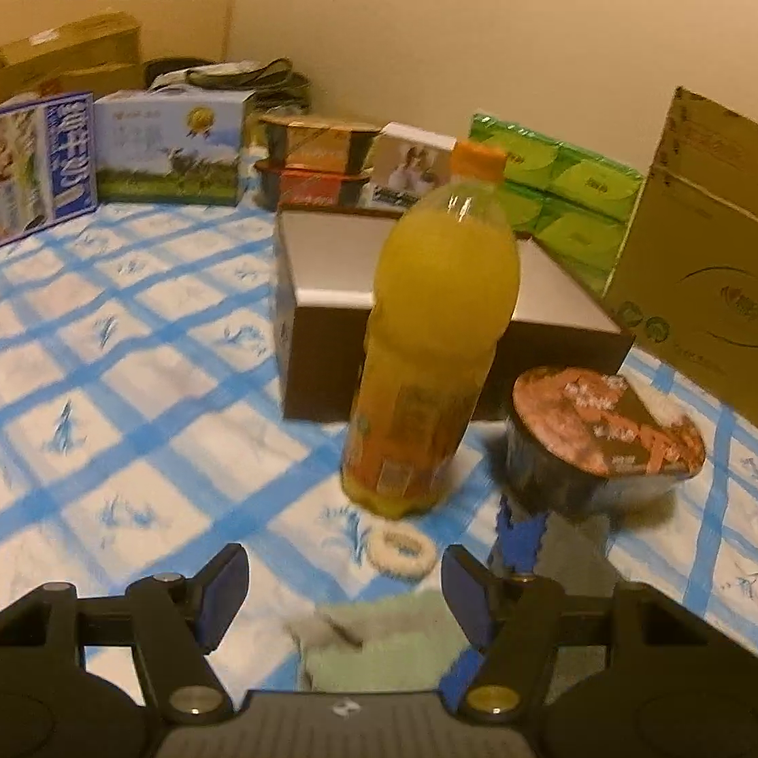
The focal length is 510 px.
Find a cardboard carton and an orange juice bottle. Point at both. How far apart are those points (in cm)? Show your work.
Cardboard carton: at (757, 271), depth ~ 49.3 cm
Orange juice bottle: at (447, 274), depth ~ 26.4 cm
Difference in the image plane ~ 52.2 cm
Depth difference = 49.3 - 26.4 = 22.9 cm
Total distance = sqrt(difference in the image plane**2 + depth difference**2) = sqrt(52.2**2 + 22.9**2) = 57.0 cm
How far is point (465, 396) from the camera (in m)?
0.319
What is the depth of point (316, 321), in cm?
38.3
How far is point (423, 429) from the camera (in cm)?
33.1
